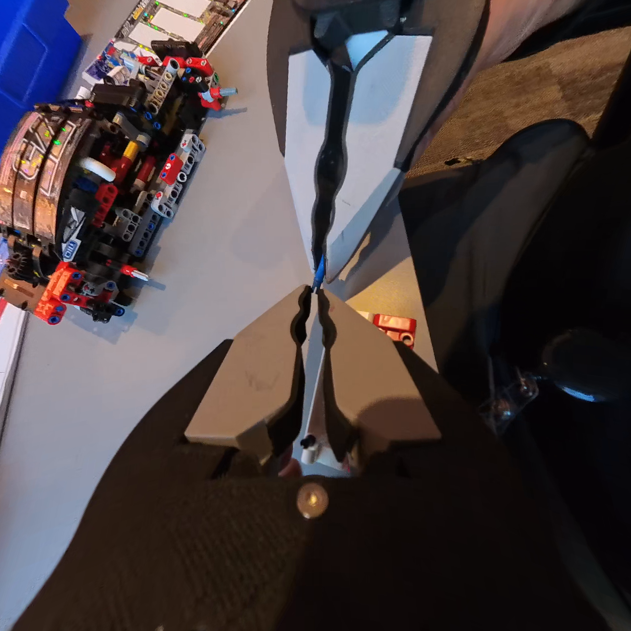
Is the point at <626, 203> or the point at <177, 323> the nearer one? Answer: point at <626, 203>
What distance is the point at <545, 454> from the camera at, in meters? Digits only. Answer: 0.140
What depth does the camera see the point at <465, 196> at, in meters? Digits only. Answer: 0.176
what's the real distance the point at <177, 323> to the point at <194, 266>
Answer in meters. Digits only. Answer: 0.046
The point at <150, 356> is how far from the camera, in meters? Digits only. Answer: 0.203
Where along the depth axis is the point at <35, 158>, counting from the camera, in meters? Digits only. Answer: 0.174
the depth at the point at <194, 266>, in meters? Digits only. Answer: 0.209
